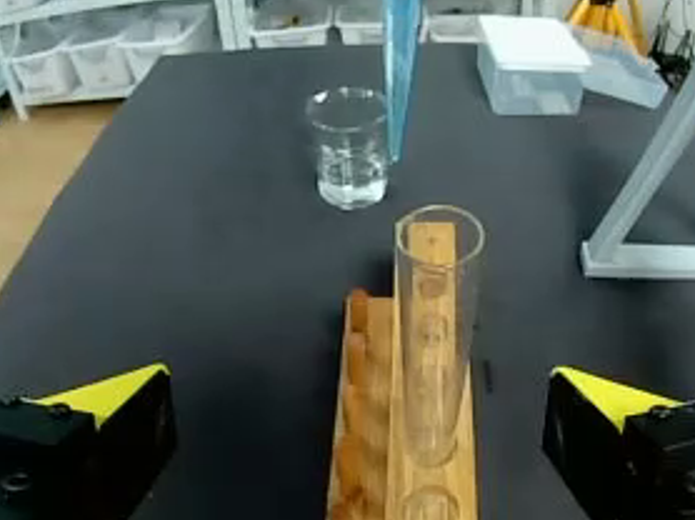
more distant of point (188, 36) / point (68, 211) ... Point (188, 36).
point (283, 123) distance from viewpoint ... 21.2 inches.
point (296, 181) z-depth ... 18.6 inches.
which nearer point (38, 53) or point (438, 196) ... Point (438, 196).
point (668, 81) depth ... 81.0 inches.
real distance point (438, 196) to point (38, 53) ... 85.1 inches.
